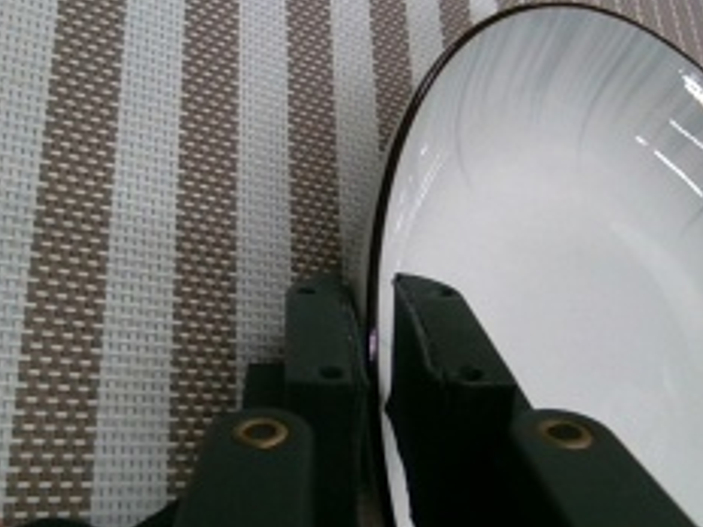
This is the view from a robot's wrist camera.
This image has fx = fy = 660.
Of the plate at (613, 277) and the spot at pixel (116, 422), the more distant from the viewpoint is the plate at (613, 277).
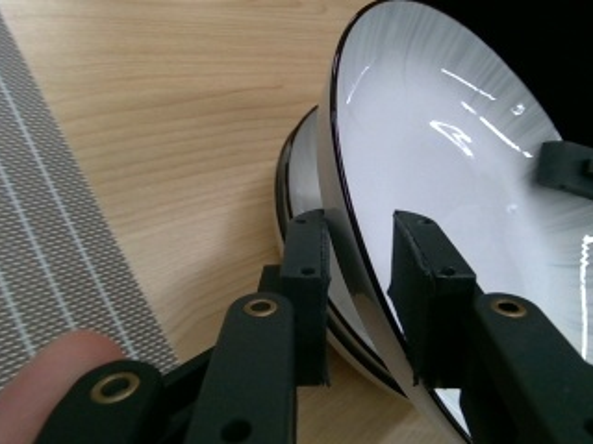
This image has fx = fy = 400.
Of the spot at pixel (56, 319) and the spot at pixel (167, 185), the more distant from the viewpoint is the spot at pixel (167, 185).
